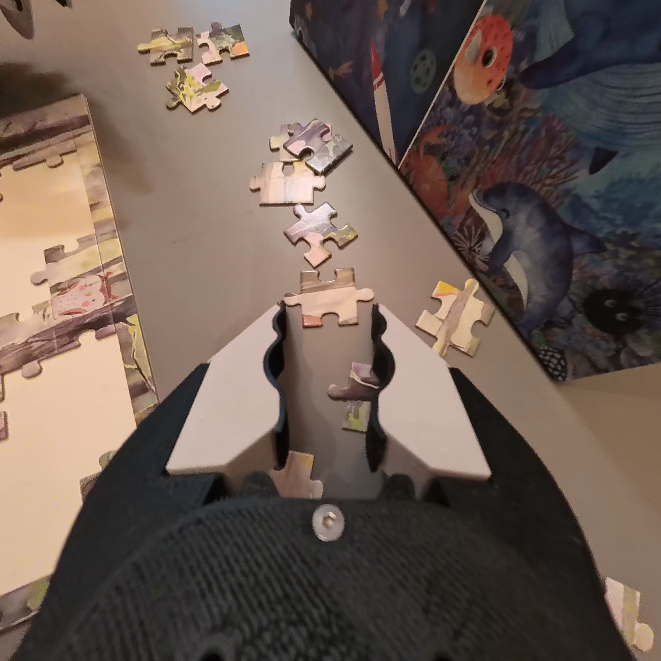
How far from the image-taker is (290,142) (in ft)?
0.598

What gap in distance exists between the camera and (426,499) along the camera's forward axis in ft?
0.220

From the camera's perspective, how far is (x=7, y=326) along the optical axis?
0.158 metres

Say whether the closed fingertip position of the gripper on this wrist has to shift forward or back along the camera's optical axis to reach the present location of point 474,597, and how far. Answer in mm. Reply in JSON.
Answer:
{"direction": "back", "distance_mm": 111}

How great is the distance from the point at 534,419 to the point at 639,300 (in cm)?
6.8

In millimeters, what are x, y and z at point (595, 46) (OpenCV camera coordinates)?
(86, -92, 90)

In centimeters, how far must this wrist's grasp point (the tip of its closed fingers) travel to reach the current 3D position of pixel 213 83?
18.7

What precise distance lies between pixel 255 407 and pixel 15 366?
0.169 metres

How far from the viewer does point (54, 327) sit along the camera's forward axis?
6.18 inches

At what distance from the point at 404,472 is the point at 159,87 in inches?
11.22

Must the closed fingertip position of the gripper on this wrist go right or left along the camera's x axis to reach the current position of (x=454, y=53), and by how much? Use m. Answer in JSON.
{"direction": "right", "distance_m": 0.056}

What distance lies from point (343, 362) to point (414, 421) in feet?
0.256

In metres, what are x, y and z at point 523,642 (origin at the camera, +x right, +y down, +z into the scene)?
(0.026, 0.042, 0.038)

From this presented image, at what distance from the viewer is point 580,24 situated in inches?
3.57

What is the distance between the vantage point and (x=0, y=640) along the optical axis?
122 millimetres

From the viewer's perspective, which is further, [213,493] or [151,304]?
[151,304]

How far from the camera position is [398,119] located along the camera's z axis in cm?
16.1

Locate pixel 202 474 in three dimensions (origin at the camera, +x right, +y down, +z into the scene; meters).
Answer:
(-0.028, 0.032, 0.061)

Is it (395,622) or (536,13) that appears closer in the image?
(395,622)

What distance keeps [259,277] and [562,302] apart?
0.500 ft

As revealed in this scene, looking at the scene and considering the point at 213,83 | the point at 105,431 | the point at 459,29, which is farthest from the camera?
the point at 213,83

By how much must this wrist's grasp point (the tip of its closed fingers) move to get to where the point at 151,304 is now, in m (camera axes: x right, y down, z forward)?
(-0.103, -0.001, 0.007)

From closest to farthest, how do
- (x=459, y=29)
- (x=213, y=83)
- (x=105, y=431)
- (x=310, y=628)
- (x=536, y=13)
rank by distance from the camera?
(x=310, y=628) < (x=536, y=13) < (x=459, y=29) < (x=105, y=431) < (x=213, y=83)

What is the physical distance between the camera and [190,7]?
0.717 ft

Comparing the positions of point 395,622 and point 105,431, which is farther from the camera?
point 105,431

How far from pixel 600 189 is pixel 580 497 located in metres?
0.135

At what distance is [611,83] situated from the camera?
90 millimetres
